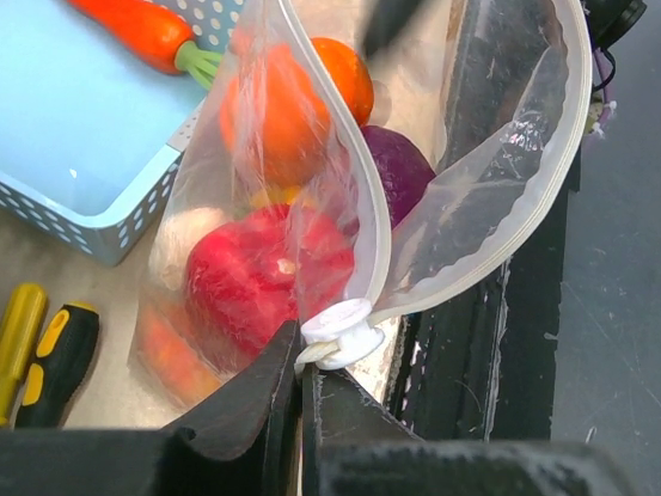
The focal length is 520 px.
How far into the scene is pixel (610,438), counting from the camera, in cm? 37.3 centimeters
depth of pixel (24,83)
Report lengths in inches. 14.5 inches
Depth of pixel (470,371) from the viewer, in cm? 36.7 centimeters
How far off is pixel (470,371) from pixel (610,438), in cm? 11.7 centimeters
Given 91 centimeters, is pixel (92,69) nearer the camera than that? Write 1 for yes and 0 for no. 1
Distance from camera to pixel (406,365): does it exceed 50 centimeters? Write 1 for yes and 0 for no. 0
